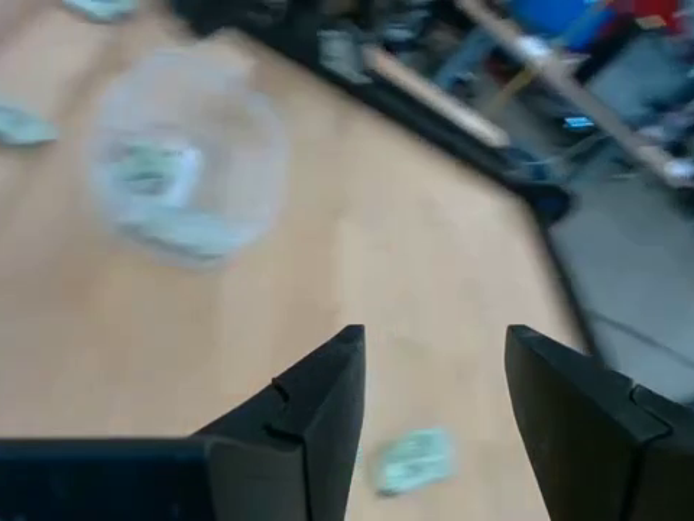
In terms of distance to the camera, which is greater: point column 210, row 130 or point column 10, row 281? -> Point column 210, row 130.
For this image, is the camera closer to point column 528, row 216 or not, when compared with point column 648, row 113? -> Yes.
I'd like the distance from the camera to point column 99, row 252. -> ~10.0 inches.
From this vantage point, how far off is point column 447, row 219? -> ~19.0 inches.
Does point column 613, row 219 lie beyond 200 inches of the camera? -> No.
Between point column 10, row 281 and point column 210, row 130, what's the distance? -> ~7.1 inches.
